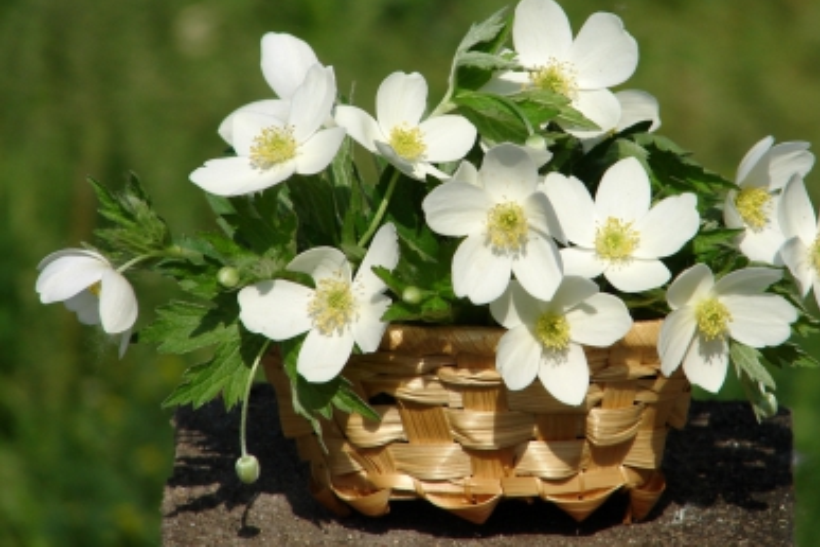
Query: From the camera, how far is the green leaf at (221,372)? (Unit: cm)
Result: 67.7 centimeters
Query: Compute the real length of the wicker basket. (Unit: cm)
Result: 13.9 centimeters
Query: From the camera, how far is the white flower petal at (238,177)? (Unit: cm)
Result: 67.0 centimeters
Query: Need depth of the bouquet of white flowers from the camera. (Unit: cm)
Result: 65.6 centimeters
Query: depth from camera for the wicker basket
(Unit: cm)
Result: 68.5 centimeters
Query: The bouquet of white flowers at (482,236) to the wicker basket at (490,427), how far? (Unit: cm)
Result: 7.2 centimeters
